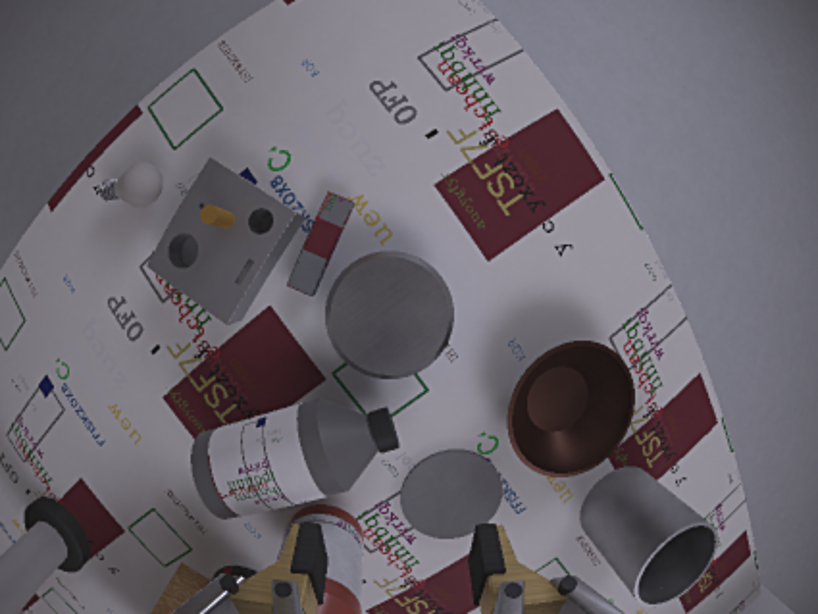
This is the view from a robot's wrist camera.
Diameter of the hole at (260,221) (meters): 0.018 meters
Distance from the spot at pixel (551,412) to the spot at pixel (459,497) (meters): 0.103 meters
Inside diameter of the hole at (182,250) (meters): 0.024 meters
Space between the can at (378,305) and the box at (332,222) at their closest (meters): 0.012 meters
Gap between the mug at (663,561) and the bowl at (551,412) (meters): 0.043 meters
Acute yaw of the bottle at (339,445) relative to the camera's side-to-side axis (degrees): 17 degrees
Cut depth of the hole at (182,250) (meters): 0.021 meters
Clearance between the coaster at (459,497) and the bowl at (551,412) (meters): 0.033 meters
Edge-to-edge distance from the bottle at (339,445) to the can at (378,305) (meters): 0.019 meters
